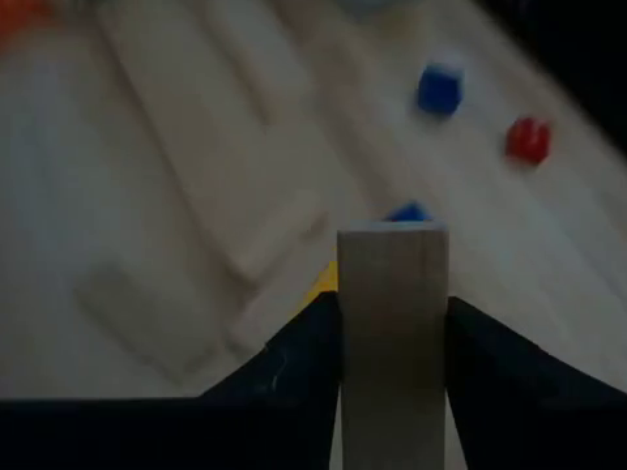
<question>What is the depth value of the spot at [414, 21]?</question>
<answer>42.3 cm.</answer>
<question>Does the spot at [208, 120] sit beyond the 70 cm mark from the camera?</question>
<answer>No.</answer>
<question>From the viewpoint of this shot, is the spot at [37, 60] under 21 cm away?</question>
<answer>No.</answer>
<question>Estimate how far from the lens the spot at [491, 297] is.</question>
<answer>28.7 cm.</answer>
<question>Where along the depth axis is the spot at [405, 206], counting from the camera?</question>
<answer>28.7 cm.</answer>
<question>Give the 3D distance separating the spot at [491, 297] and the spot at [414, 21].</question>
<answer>29.5 cm.</answer>
